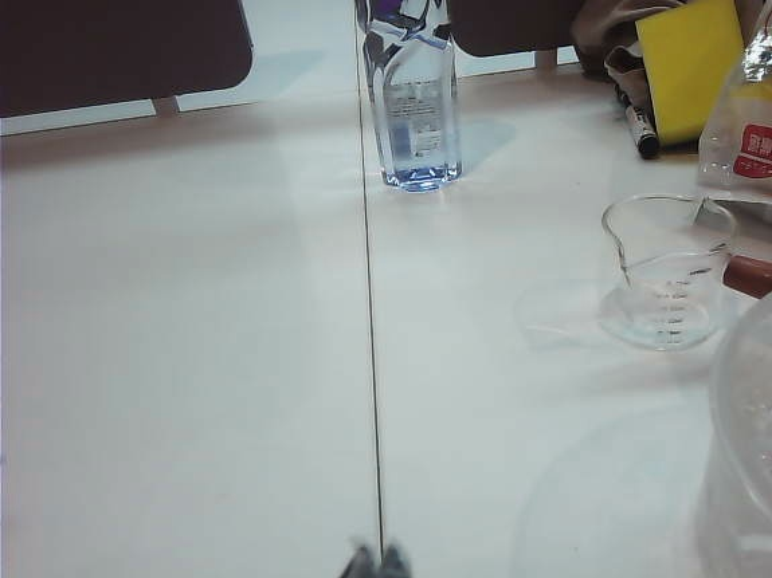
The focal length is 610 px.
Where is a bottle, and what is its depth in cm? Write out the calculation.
Position in the image: (407, 43)
Edges: (370, 98), (455, 87)
Size in the image = √((455 - 370)² + (98 - 87)²) = 86 px
True size ≈ 6.0 cm
Distance = focal length × true size / size in the image = 610 × 6.0 / 86 = 42.6 cm
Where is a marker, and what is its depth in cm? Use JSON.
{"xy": [642, 133], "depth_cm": 46.5}
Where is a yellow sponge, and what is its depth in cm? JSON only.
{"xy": [690, 40], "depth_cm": 45.0}
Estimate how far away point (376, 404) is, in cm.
28.3
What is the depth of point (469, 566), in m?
0.215
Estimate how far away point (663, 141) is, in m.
0.455
